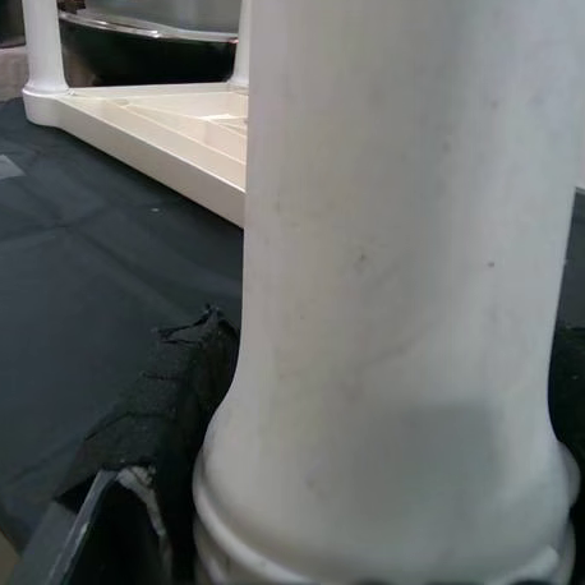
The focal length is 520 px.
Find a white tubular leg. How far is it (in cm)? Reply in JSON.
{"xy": [381, 445], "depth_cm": 5.5}
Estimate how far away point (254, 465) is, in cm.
6.0
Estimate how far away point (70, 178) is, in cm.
49.0
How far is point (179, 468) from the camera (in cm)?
6.4
